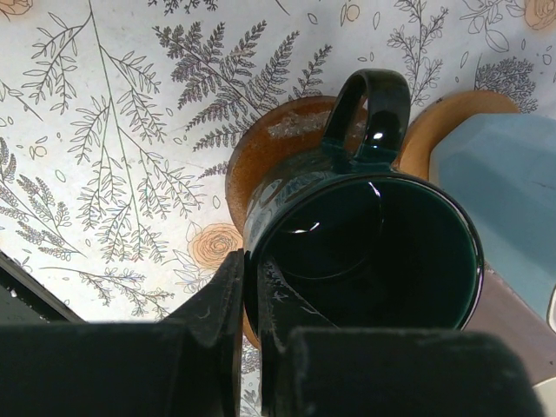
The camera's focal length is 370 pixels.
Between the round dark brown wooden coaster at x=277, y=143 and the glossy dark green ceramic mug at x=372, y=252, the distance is 77 mm.
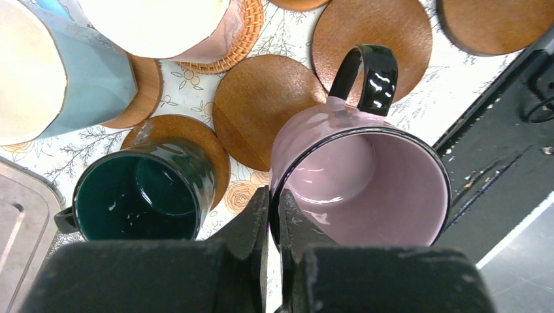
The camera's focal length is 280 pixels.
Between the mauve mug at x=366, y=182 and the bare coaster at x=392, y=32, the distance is 150 mm.
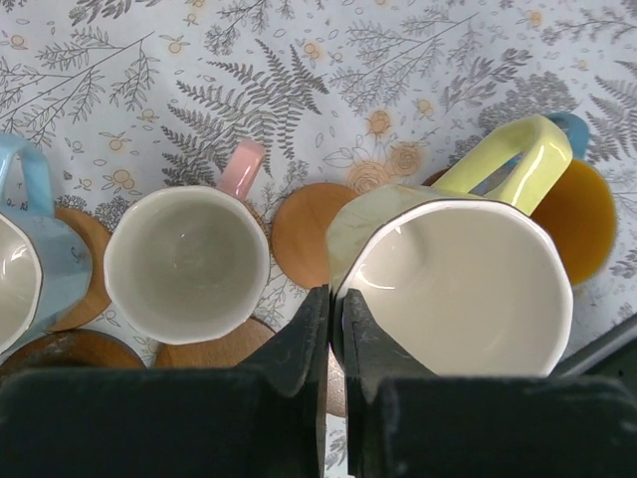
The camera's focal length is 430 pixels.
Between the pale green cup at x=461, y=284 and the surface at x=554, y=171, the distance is 60 mm.
